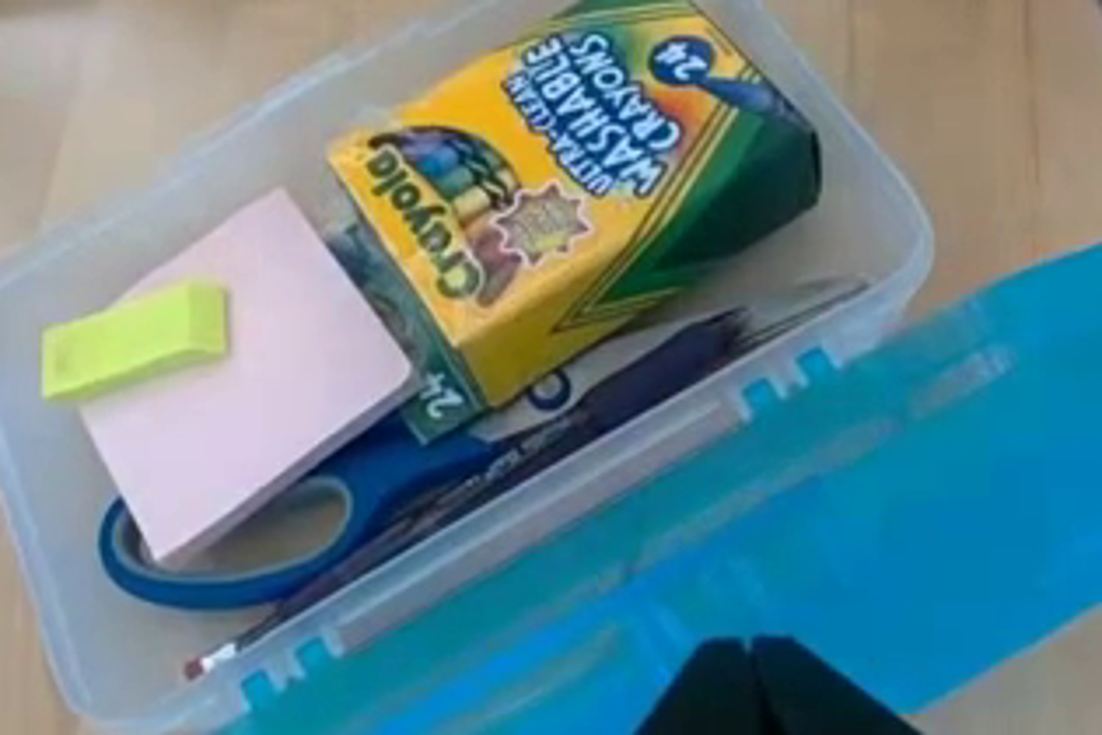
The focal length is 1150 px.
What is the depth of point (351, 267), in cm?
27.9
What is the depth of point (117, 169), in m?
0.338
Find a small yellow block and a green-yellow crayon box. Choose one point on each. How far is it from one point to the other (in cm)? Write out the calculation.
Small yellow block: at (134, 337), depth ≈ 27.3 cm
Green-yellow crayon box: at (568, 166), depth ≈ 25.8 cm
Offset across the image ≈ 11.1 cm
Depth offset = 27.3 - 25.8 = 1.5 cm
Total distance = √(offset across the image² + depth offset²) = √(11.1² + 1.5²) = 11.2 cm
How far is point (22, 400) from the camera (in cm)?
31.1
